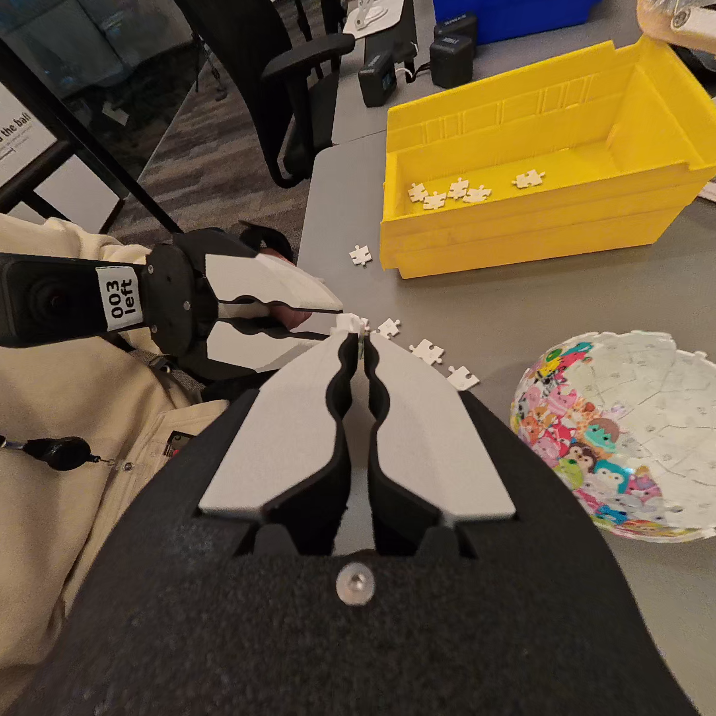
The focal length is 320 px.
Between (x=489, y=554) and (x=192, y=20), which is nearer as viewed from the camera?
(x=489, y=554)

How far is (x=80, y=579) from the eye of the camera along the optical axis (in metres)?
0.299

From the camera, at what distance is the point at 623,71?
359 mm

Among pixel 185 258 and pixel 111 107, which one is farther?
pixel 111 107

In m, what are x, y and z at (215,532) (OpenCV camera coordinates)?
(-0.026, 0.032, 0.059)

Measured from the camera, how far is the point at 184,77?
3.337 meters

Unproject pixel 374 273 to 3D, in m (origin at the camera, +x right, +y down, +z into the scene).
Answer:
(0.022, -0.114, 0.432)

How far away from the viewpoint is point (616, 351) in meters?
0.235

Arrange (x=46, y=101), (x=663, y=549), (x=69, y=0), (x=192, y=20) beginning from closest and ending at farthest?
(x=663, y=549), (x=192, y=20), (x=46, y=101), (x=69, y=0)

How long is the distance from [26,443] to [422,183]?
21.92 inches

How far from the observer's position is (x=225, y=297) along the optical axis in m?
0.192

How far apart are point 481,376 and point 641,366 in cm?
12.2

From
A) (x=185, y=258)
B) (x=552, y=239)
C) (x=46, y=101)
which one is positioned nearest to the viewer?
(x=185, y=258)

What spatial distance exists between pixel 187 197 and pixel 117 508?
2.401 metres

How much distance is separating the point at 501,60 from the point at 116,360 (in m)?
0.822

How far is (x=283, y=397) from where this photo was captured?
3.57 inches

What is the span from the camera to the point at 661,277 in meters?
0.316

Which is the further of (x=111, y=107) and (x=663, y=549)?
(x=111, y=107)

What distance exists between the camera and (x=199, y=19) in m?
0.793

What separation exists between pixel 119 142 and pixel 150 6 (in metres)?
1.454

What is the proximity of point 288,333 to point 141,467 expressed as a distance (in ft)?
0.972

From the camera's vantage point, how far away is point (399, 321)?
1.254 ft

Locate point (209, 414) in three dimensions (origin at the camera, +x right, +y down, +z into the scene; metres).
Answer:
(-0.172, 0.065, 0.371)
